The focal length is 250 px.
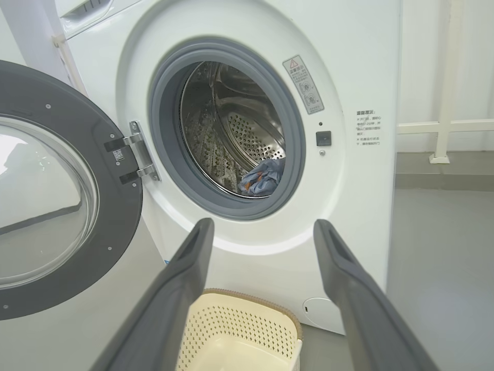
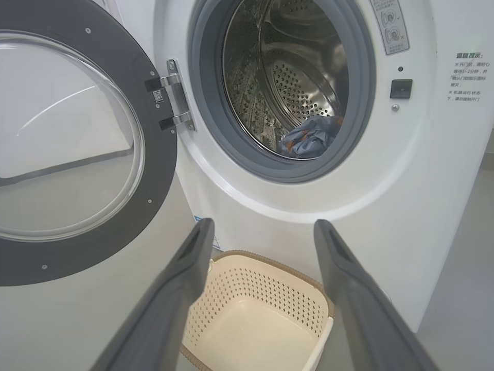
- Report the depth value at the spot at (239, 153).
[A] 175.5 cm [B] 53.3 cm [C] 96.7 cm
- B
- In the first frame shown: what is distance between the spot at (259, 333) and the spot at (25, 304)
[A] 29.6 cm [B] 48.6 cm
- B
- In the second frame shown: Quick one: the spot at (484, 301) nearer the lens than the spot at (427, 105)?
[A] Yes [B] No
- B
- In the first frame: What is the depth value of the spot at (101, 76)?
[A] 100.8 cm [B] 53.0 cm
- B
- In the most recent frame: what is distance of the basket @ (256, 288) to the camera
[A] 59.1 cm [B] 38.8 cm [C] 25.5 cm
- A
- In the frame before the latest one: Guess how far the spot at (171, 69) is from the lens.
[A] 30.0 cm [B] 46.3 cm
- B
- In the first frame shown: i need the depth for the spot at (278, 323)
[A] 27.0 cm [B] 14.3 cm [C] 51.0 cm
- C
